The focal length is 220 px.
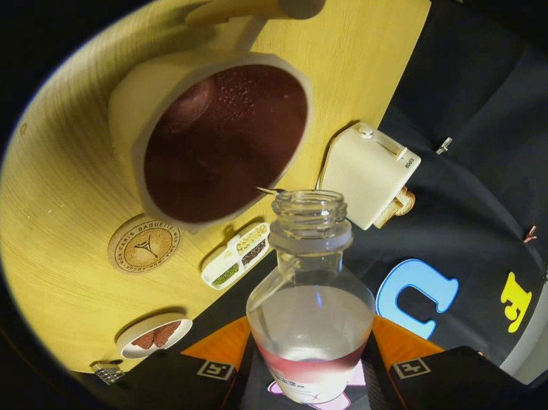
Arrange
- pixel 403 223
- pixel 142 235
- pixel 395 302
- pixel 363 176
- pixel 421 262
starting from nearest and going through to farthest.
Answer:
pixel 142 235 < pixel 363 176 < pixel 395 302 < pixel 421 262 < pixel 403 223

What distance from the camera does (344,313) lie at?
0.078m

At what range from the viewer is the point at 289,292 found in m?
0.087

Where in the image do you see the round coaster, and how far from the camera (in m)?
(144, 245), 0.190 m

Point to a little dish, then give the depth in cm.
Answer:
(154,336), 29.9 cm

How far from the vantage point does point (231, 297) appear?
55.8 centimetres

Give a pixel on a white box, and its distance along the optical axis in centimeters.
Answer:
[366,173], 34.7 centimeters

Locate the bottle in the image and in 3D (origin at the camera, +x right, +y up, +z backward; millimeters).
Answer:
(309, 299), at (14, -46, -83)

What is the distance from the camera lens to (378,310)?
50.6cm

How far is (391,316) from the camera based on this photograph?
48.8cm

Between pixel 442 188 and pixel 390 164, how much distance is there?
25.08 inches

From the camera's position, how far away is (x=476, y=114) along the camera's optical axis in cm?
49.3

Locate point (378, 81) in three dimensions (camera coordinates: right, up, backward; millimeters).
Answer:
(204, 314, -354)

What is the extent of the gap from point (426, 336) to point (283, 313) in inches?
28.01

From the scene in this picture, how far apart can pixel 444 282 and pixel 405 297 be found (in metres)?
0.174

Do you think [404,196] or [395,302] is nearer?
[404,196]

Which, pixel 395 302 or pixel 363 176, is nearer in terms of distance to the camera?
pixel 363 176

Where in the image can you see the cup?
(150, 107)

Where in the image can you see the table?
(84, 173)

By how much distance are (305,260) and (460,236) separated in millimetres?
864

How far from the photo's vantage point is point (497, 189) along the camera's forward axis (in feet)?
1.877

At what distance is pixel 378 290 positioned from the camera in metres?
0.539

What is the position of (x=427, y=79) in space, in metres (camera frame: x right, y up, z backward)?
(0.568, 0.612, -0.562)
